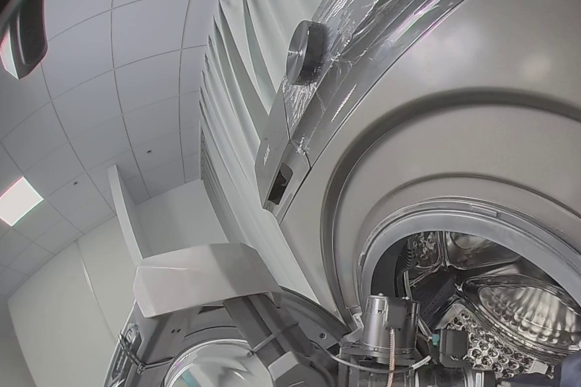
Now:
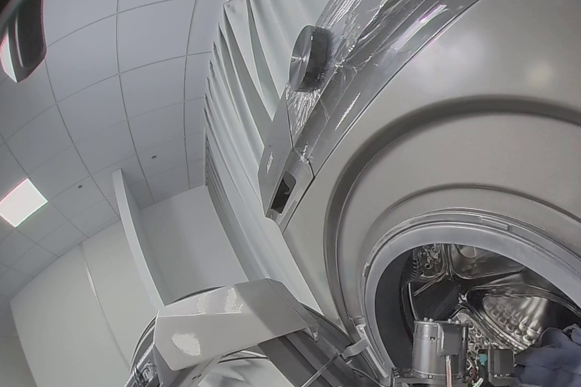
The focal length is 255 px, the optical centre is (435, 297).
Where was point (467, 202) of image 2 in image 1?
[459, 191]
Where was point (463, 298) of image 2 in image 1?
[459, 288]
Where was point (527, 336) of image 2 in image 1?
[522, 326]
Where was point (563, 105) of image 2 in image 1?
[548, 97]
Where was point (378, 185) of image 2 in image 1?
[373, 176]
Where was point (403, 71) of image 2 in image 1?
[397, 64]
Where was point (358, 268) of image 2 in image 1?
[354, 258]
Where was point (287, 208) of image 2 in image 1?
[284, 200]
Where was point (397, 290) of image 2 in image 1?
[392, 280]
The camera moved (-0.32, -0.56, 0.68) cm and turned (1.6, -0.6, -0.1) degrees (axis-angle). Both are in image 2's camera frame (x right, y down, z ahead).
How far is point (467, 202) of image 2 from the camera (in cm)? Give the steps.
Same point in image 1: (459, 191)
Lens distortion: small
Corrected for the turn = (459, 191) rotated by (-1.6, 0.6, 0.1) degrees = (462, 199)
Parallax in x = 462 - 467 = -5 px, too small to triangulate
Estimated depth ~ 16.4 cm
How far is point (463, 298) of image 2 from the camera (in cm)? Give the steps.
Same point in image 1: (459, 288)
Lens distortion: small
Corrected for the turn = (459, 288) rotated by (-1.6, 0.6, 0.1) degrees = (462, 295)
Parallax in y = 295 - 298 = -3 px, too small to triangulate
Estimated depth ~ 62.8 cm
